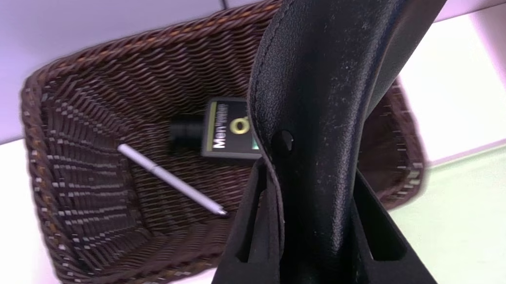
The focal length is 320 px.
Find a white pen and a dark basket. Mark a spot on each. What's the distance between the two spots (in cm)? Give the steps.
White pen: at (125, 149), depth ~ 33.6 cm
Dark basket: at (134, 237), depth ~ 30.6 cm
Gap across the image ~ 9.1 cm
Depth gap = 33.6 - 30.6 = 3.0 cm
Straight-line distance = sqrt(gap across the image**2 + depth gap**2) = sqrt(9.1**2 + 3.0**2) = 9.6 cm
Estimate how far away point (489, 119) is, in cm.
35.2
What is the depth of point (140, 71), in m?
0.288
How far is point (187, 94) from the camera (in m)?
0.332
